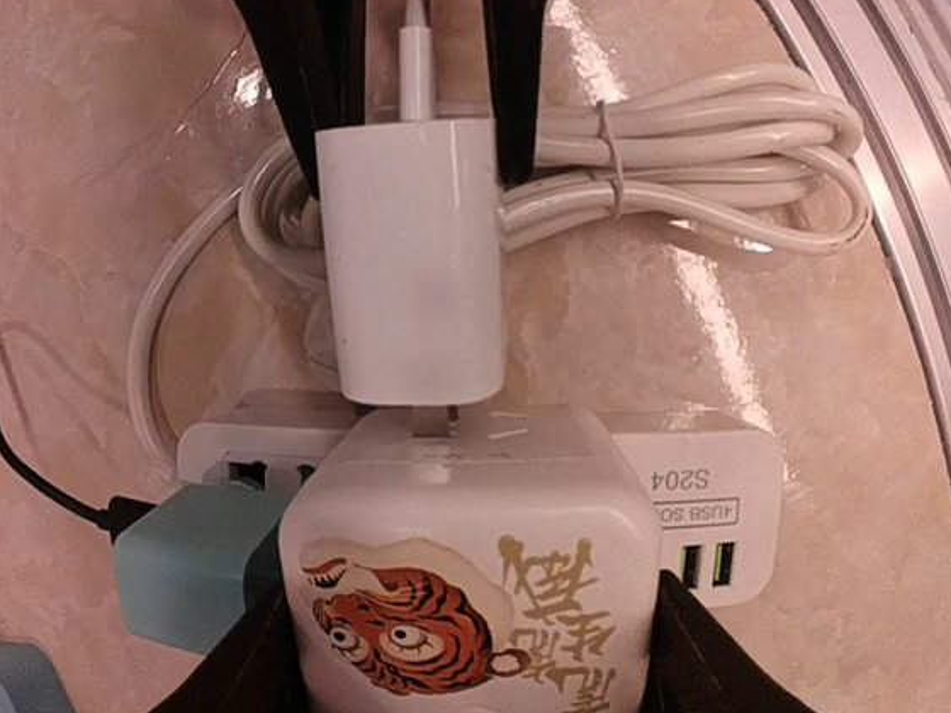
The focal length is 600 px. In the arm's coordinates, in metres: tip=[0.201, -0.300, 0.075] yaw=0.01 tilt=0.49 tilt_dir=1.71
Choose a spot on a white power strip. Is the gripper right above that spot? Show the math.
White power strip: pixel (707, 469)
Spot straight below the gripper: (469, 606)
Error right in the image ≈ 0.056 m
Error up in the image ≈ 0.011 m
Image right, in the arm's axes = (cos(yaw), sin(yaw)) = (cos(0.01), sin(0.01)) = (1.000, 0.010)
Image up, in the arm's axes = (-sin(yaw), cos(yaw)) = (-0.010, 1.000)
Move = error right × image right + error up × image up = 0.056 × (1.000, 0.010) + 0.011 × (-0.010, 1.000) = (0.056, 0.012) m
New position = tip + move = (0.201, -0.300) + (0.056, 0.012) = (0.257, -0.288) m
Distance to move = √(0.056² + 0.012²) = 0.057 m
Lined up (within 0.02 m)? 0.057 ≥ 0.02, so no
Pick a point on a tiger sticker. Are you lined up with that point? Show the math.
Tiger sticker: pixel (420, 632)
Spot straight below the gripper: (469, 606)
Error right in the image ≈ -0.005 m
Error up in the image ≈ 0.004 m
Image right, in the arm's axes = (cos(yaw), sin(yaw)) = (cos(0.01), sin(0.01)) = (1.000, 0.010)
Image up, in the arm's axes = (-sin(yaw), cos(yaw)) = (-0.010, 1.000)
Move = error right × image right + error up × image up = -0.005 × (1.000, 0.010) + 0.004 × (-0.010, 1.000) = (-0.005, 0.004) m
New position = tip + move = (0.201, -0.300) + (-0.005, 0.004) = (0.196, -0.296) m
Distance to move = √((-0.005)² + 0.004²) = 0.006 m
Lined up (within 0.02 m)? 0.006 < 0.02, so yes
